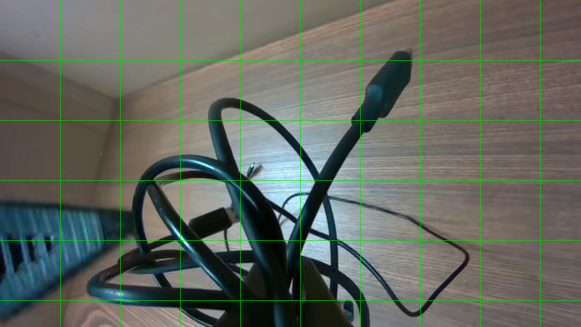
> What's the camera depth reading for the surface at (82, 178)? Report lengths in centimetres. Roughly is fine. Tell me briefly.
Looks like 85 cm.
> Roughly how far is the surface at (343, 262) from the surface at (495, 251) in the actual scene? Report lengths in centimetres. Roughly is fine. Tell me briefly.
~16 cm
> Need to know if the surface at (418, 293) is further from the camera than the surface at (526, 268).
Yes.
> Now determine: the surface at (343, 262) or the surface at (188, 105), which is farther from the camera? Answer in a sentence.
I'd go with the surface at (188, 105).
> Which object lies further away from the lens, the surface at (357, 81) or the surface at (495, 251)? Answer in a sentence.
The surface at (357, 81) is further.
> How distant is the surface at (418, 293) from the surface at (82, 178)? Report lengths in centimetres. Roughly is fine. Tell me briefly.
~92 cm
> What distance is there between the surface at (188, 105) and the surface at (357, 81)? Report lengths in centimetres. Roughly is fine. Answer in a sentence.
My estimate is 41 cm.
